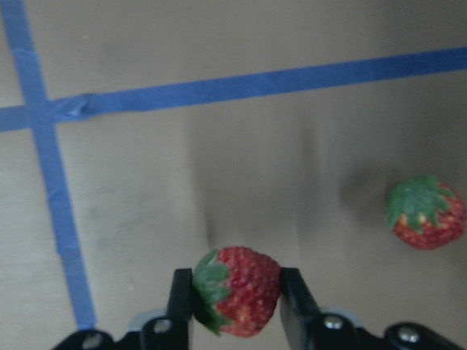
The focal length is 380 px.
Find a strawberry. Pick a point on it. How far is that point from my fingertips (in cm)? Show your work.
Where the fingertips would meet: pixel (236, 292), depth ≈ 16.0 cm
Strawberry: pixel (235, 278), depth ≈ 13.0 cm
Ahead = object depth - fingertip depth = 13.0 - 16.0 = -3.0 cm
Right of the fingertips ≈ -0.2 cm
Down from the fingertips ≈ -1.6 cm
Distance = √(ahead² + right² + down²) = √((-3.0)² + (-0.2)² + (-1.6)²) = 3.4 cm
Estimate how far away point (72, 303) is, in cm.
17.9
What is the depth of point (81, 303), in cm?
17.9
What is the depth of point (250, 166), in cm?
17.2
